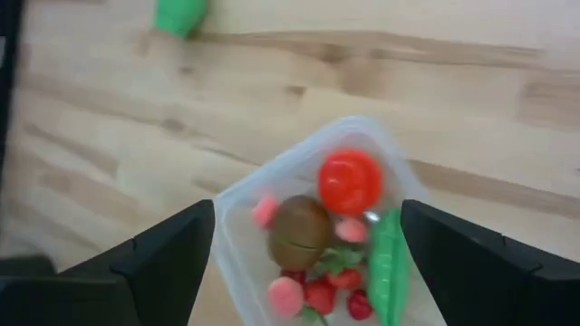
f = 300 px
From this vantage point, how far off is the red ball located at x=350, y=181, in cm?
Approximately 22.5 centimeters.
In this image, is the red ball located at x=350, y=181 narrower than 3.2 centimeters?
Nope
